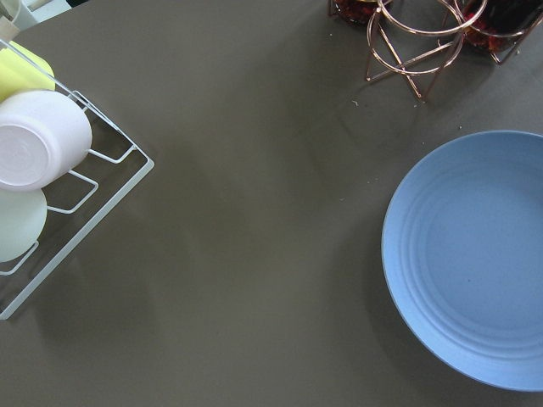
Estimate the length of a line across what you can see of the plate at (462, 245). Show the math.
Actual size ≈ 20.8 cm
Opposite edges: (462, 137), (462, 372)
Apparent size = 372 - 137 = 235 px
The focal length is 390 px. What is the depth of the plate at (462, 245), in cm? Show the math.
Depth = focal length × actual size / apparent size = 390 × 20.8 / 235 = 34.5 cm
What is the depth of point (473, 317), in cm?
35.8
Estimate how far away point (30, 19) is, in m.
0.539
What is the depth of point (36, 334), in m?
0.403
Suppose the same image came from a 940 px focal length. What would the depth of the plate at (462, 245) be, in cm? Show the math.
Depth = focal length × actual size / apparent size = 940 × 20.8 / 235 = 83.2 cm
